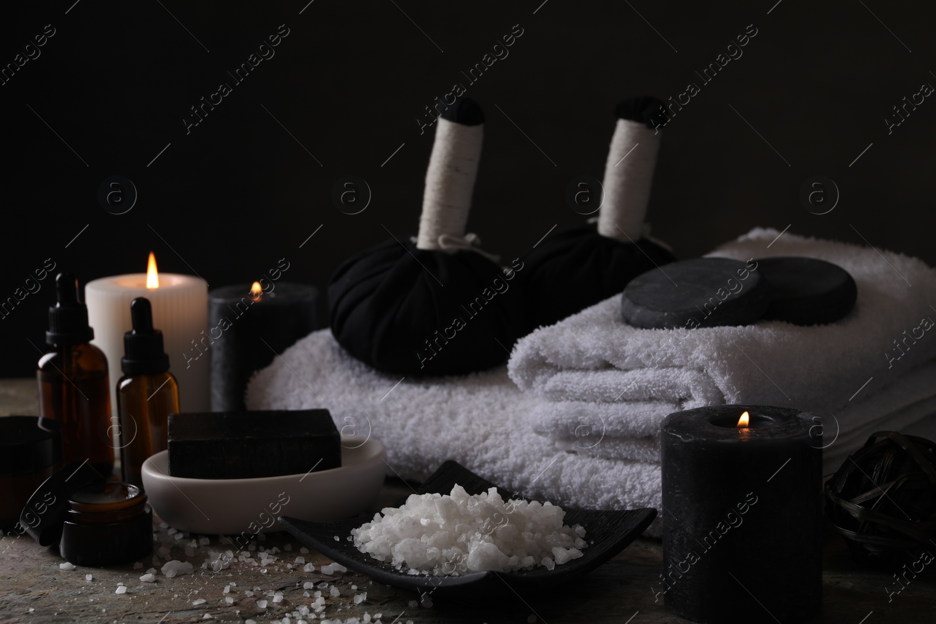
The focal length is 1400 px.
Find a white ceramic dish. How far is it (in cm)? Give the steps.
Pixel: (266, 494)
Edge pixels: (152, 505), (382, 481)
Apparent size = sqrt((382 - 152)**2 + (505 - 481)**2) = 231 px
Physical size ~ 13.0 cm
Depth = focal length * physical size / apparent size = 1400 * 13.0 / 231 = 78.8 cm
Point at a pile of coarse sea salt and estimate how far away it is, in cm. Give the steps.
Pixel: (469, 533)
Edge pixels: (351, 533), (583, 535)
Apparent size = sqrt((583 - 351)**2 + (535 - 533)**2) = 232 px
Physical size ~ 11.8 cm
Depth = focal length * physical size / apparent size = 1400 * 11.8 / 232 = 71.2 cm
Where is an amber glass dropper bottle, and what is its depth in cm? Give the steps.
Pixel: (75, 382)
Edge pixels: (60, 273), (96, 469)
Apparent size = sqrt((96 - 60)**2 + (469 - 273)**2) = 199 px
Physical size ~ 12.4 cm
Depth = focal length * physical size / apparent size = 1400 * 12.4 / 199 = 87.2 cm
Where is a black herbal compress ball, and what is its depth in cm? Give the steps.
Pixel: (432, 278)
Edge pixels: (407, 373), (472, 102)
Apparent size = sqrt((472 - 407)**2 + (373 - 102)**2) = 279 px
Physical size ~ 18.0 cm
Depth = focal length * physical size / apparent size = 1400 * 18.0 / 279 = 90.3 cm
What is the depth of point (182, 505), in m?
0.782
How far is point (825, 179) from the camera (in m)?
1.189
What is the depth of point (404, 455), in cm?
86.7
